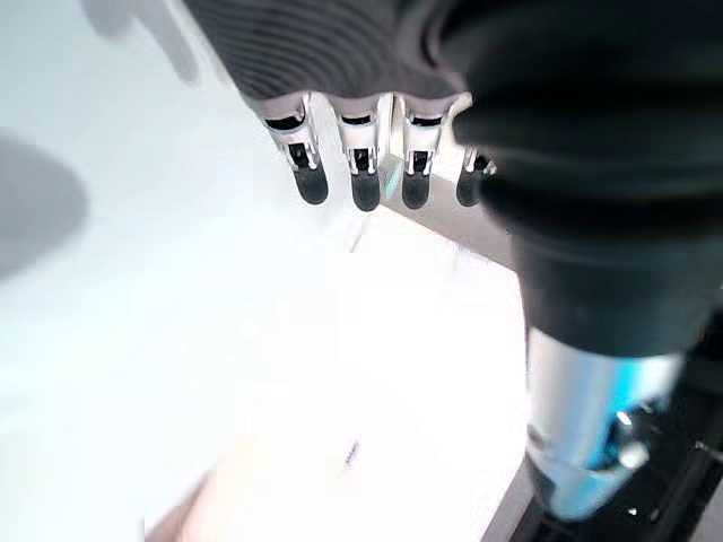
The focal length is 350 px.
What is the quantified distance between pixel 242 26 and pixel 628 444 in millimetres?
116

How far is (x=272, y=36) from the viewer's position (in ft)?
0.226

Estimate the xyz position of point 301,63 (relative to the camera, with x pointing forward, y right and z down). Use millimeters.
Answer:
(74, -14, -47)

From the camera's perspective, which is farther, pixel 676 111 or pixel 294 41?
pixel 294 41

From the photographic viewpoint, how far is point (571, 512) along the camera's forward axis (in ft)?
0.316

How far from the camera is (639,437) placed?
7.6 cm

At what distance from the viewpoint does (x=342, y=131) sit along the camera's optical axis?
13.9 centimetres

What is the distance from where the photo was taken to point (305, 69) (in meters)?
0.075

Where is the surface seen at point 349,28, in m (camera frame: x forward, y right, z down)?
(0.063, -0.003, -0.046)

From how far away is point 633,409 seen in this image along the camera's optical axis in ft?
0.235

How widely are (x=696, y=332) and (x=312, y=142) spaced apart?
13.0 centimetres

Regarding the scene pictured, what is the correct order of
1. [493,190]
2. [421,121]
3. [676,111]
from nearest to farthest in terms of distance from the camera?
[676,111] → [493,190] → [421,121]

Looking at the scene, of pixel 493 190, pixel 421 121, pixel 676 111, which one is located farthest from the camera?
pixel 421 121

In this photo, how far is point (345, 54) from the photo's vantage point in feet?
0.225

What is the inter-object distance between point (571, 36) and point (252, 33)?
0.056 m

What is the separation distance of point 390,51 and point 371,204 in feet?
0.397

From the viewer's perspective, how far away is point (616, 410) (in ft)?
0.235

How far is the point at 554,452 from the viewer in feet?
0.281

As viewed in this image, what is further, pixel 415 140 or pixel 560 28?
pixel 415 140

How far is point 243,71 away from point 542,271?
0.077 m

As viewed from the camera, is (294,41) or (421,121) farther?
(421,121)

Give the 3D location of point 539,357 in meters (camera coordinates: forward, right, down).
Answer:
(0.076, 0.036, 0.014)

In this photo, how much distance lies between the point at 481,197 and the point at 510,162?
0.011 meters
